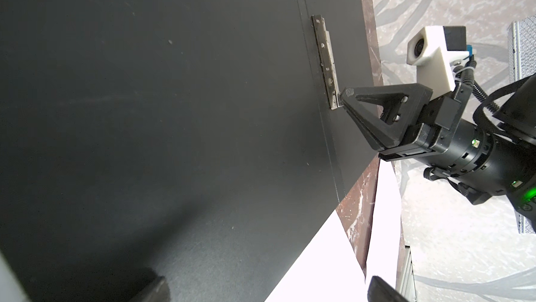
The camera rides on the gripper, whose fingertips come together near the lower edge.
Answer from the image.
- the white sheet @ (307, 290) left-right relation to gripper: right
- the white sheet @ (307, 290) depth along approach from the gripper tips: 62 millimeters
- Tool tip up/down in camera frame to the white sheet @ (307, 290): down
